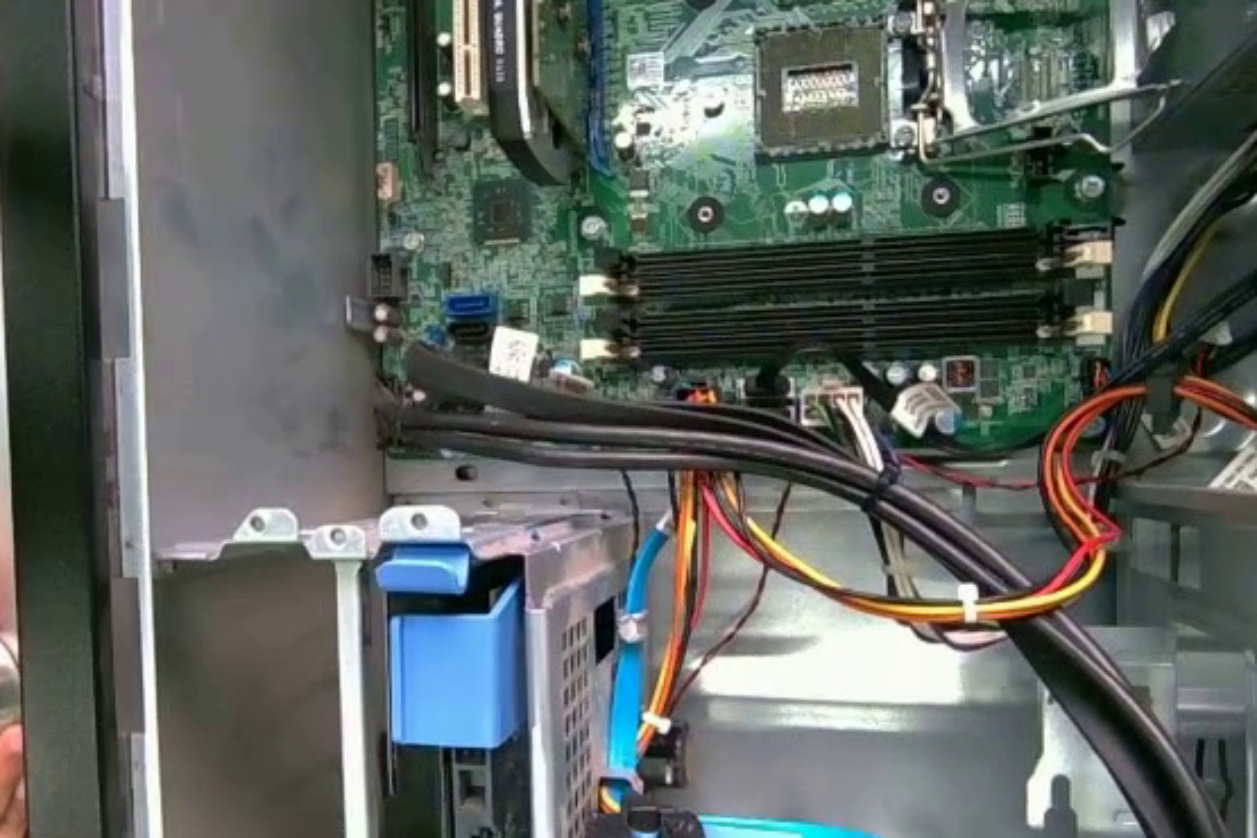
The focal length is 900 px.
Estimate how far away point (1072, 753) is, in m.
0.24
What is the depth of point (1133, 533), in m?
0.27
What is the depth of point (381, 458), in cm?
33.6
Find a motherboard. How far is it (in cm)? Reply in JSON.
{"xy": [678, 168], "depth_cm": 30.2}
